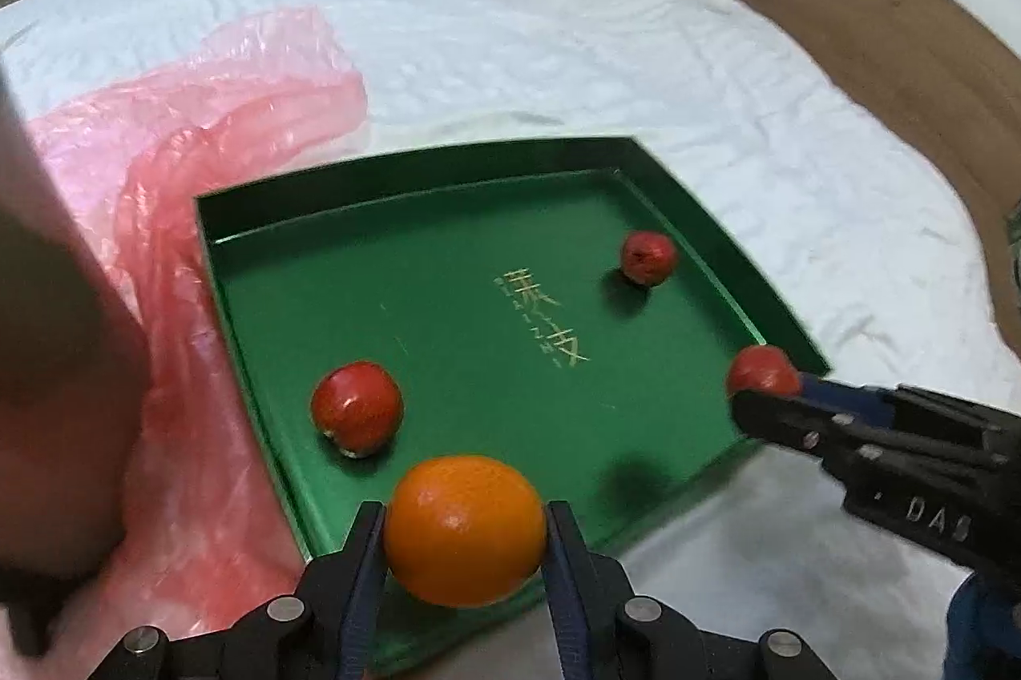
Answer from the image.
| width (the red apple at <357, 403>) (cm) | 3 |
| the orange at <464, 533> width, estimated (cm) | 4 |
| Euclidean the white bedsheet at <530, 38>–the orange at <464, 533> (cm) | 56 |
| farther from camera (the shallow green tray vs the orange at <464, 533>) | shallow green tray |
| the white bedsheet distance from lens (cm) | 45 |
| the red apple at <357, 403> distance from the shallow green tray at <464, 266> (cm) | 11 |
